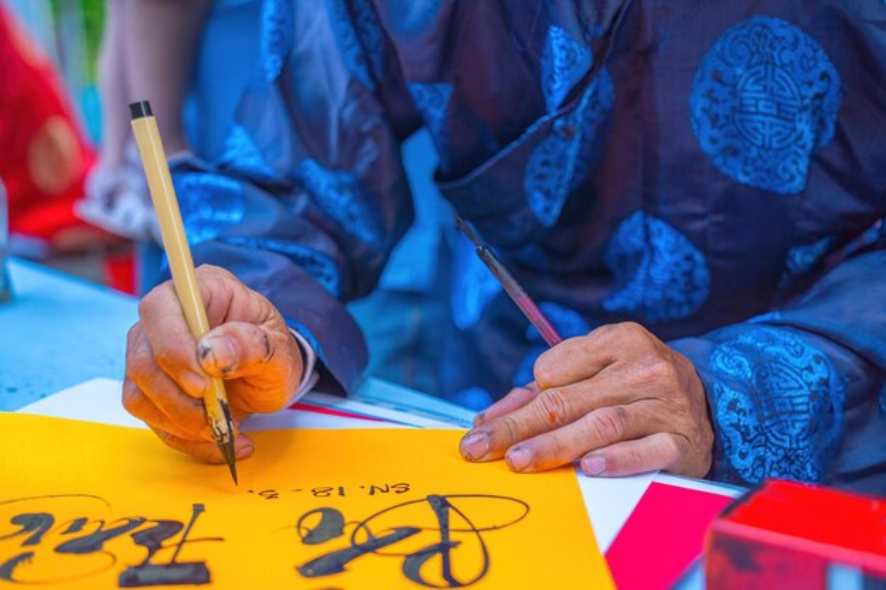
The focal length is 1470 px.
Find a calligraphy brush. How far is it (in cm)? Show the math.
Pixel: (180, 265)
Edges: (140, 103), (234, 483)
Size in the image = sqrt((234 - 140)^2 + (483 - 103)^2) = 391 px
Actual size ≈ 23.0 cm
Distance from the camera = focal length * actual size / size in the image = 1470 * 23.0 / 391 = 86.5 cm
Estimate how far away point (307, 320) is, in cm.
102.6
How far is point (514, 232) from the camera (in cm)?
116.0
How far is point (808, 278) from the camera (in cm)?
112.0
